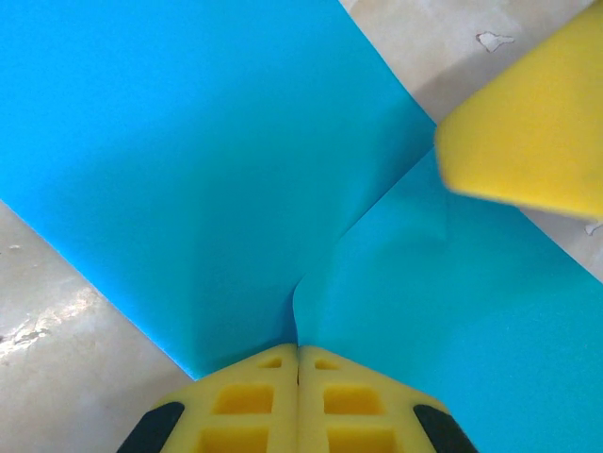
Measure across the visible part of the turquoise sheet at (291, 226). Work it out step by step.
Real size ~ 14.3 cm
Edges: (31, 226), (532, 226)
Size in pixels = 532 - 31 = 501 px
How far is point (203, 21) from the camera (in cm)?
9.3
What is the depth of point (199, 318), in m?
0.088
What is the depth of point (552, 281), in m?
0.124
